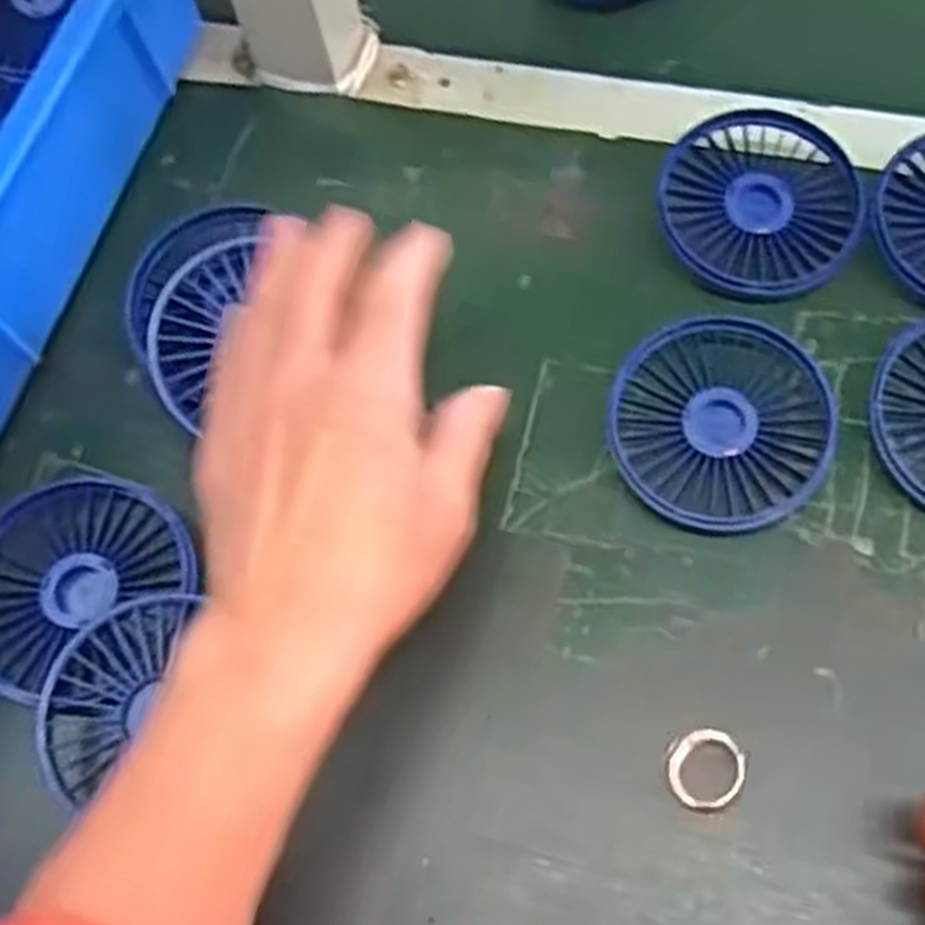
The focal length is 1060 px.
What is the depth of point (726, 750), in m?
0.366
